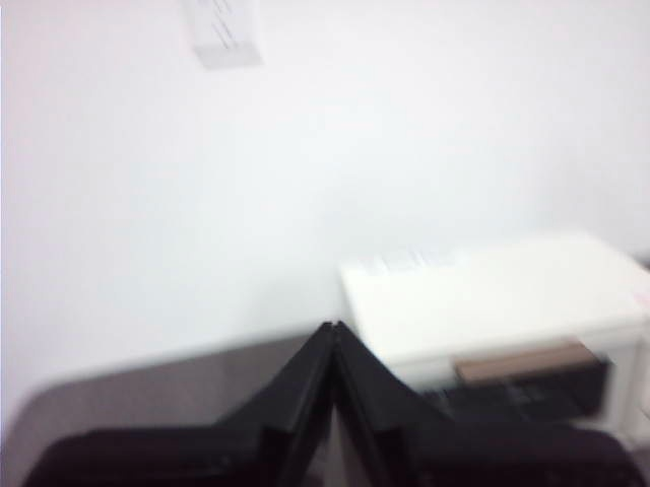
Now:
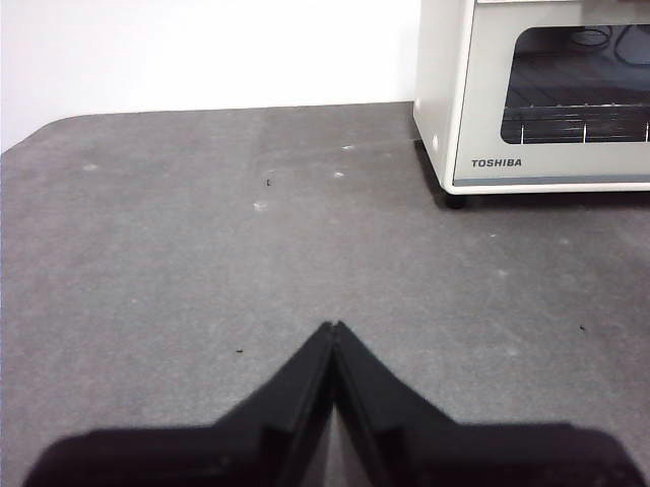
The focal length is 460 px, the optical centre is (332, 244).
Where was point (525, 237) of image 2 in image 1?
out of view
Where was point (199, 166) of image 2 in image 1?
hidden
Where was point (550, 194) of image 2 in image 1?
hidden
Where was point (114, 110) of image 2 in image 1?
[79, 370]
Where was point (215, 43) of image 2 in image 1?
[168, 307]
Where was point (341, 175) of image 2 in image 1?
hidden
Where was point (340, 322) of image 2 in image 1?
on the gripper
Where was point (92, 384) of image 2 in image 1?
out of view
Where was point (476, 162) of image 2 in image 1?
hidden
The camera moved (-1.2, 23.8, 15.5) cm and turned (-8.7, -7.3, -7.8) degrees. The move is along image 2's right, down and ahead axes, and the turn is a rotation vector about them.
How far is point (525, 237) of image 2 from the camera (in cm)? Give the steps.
In image 1: out of view, so can't triangulate
Estimated depth ≈ 38.3 cm
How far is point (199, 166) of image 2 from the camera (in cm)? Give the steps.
In image 1: hidden, so can't triangulate
Estimated depth ≈ 52.6 cm
